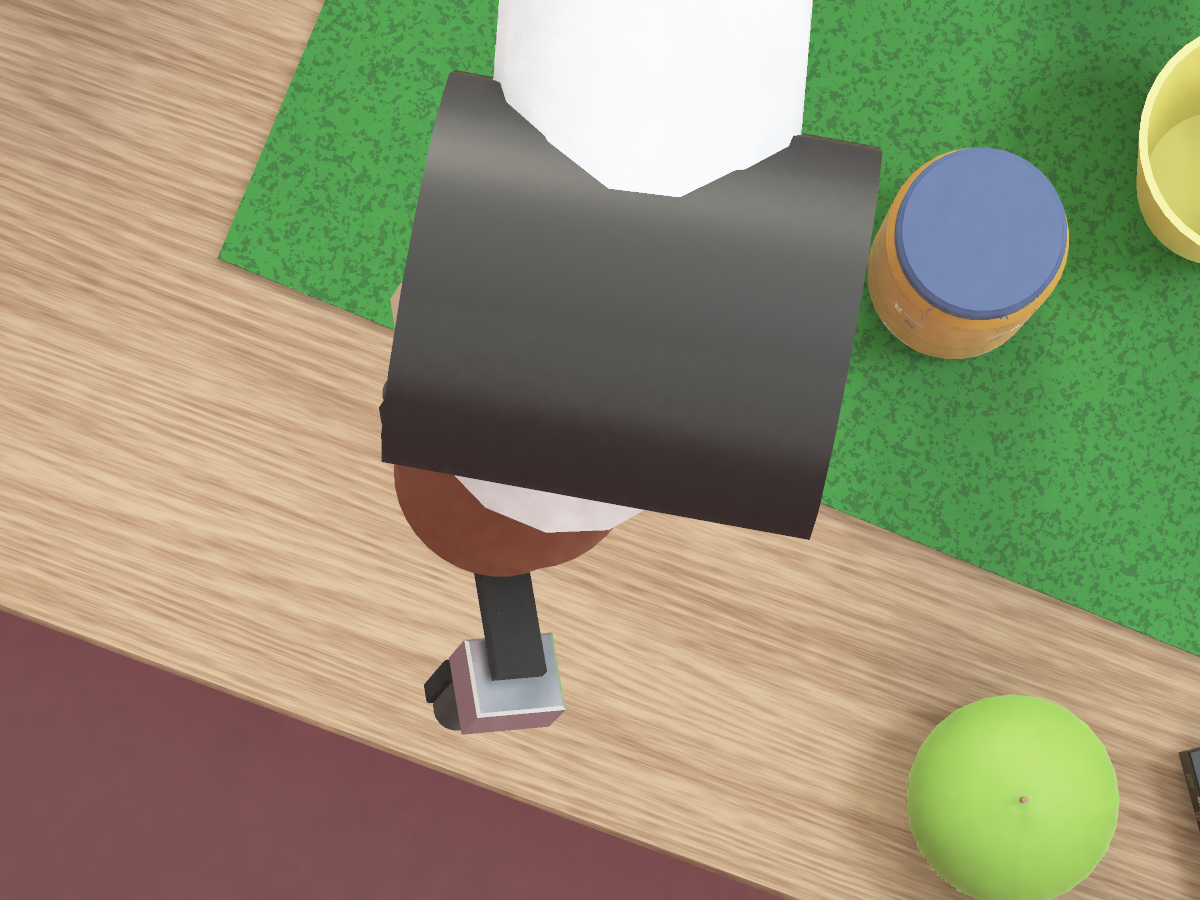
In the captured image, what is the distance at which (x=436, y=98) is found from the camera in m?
1.661

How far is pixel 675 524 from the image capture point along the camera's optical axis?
5.413 feet

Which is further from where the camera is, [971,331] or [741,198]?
[971,331]

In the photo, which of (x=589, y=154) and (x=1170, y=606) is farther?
(x=1170, y=606)

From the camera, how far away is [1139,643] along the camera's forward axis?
1647 millimetres

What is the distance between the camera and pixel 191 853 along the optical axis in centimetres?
256.2

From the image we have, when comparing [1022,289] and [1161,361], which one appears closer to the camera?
[1022,289]

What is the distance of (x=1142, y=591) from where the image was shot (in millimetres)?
1645

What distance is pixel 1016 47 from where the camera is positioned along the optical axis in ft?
5.458

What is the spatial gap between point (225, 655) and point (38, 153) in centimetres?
21.3

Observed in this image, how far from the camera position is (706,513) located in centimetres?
108.7

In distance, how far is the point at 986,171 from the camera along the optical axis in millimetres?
1529

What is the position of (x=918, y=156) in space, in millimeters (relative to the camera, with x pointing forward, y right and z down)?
(1660, 126, -116)

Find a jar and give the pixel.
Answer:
[967,252]

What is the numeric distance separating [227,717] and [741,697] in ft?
3.181

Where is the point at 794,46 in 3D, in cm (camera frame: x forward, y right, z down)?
(107.0, 5.0, -10.3)

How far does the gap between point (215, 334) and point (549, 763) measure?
215mm
